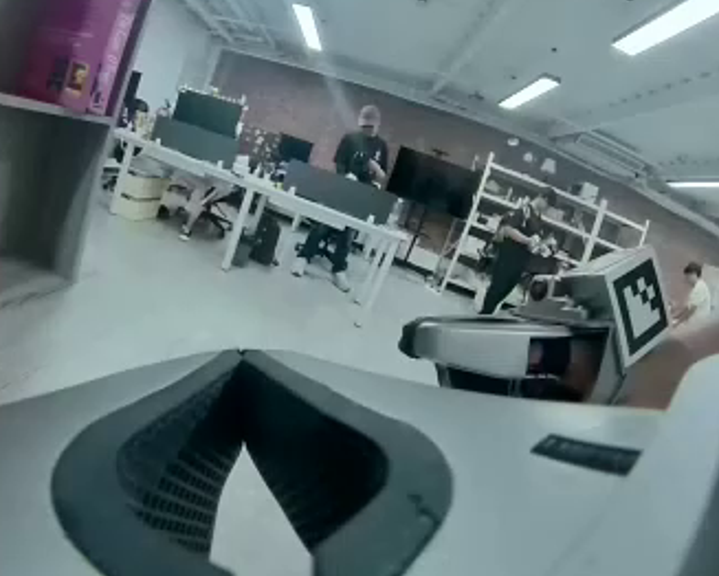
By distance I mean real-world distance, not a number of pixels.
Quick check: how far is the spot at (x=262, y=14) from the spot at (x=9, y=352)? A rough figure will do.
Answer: About 5.0m.
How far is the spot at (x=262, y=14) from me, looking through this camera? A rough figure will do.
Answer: About 3.4m.
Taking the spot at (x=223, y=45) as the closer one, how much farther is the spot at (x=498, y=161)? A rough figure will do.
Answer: About 1.3m.
